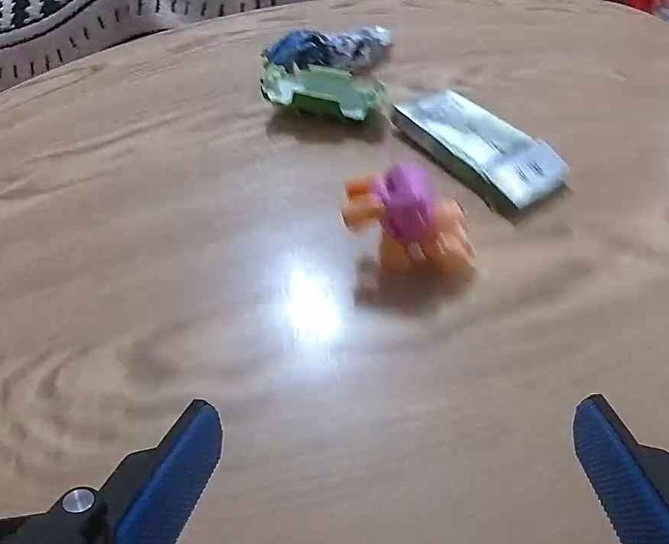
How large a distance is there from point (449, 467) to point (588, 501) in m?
0.060

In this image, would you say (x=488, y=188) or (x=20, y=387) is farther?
(x=488, y=188)

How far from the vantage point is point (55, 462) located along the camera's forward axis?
0.556 ft

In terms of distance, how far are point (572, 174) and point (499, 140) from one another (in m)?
0.053

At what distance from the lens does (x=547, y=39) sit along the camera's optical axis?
38.8cm

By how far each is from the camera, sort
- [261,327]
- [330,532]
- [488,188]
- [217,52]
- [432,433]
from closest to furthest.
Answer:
[330,532], [432,433], [261,327], [488,188], [217,52]

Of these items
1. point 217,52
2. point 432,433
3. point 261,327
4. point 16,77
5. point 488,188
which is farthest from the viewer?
point 16,77

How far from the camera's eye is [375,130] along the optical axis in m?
0.293

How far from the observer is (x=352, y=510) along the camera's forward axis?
0.159 meters

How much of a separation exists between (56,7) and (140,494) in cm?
87.5

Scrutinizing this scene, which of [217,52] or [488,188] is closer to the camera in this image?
[488,188]

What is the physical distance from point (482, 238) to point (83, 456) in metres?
0.222

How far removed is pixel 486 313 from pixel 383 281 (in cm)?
5.1

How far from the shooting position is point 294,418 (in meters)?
0.183

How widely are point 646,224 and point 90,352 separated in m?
0.317

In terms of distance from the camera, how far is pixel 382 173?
26.7cm

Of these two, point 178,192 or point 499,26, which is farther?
point 499,26

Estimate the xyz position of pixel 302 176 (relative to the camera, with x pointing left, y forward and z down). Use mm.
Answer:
(19, 268, -56)

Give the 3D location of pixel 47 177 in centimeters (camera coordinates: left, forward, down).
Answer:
(20.8, 28.5, -6.6)

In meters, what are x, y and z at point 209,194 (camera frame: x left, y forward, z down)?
(0.073, 0.262, -0.045)

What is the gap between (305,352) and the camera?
20.0cm

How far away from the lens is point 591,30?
16.32 inches

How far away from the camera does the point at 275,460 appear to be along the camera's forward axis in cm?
17.2
